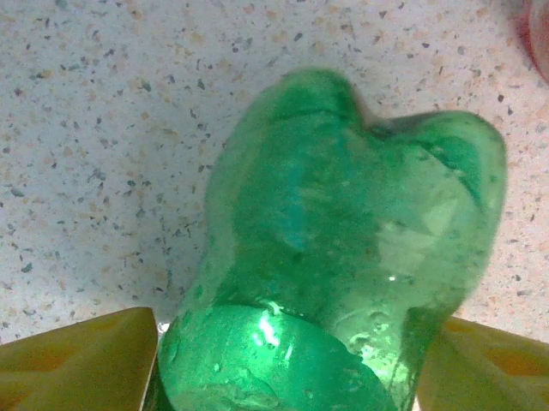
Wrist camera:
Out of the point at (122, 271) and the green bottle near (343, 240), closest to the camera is the green bottle near (343, 240).
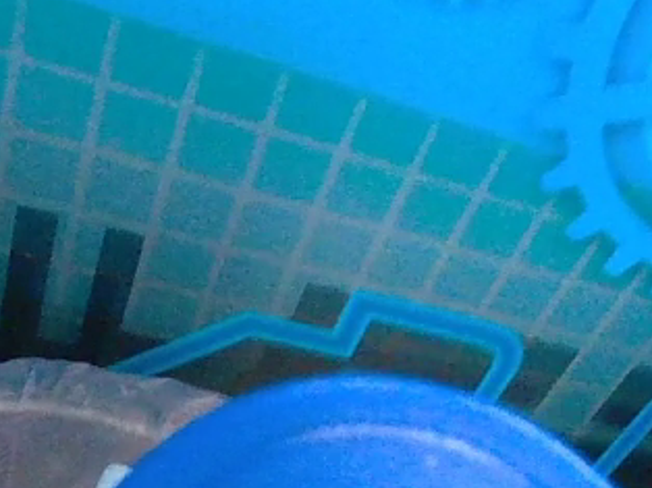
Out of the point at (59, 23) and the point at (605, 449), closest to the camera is the point at (59, 23).
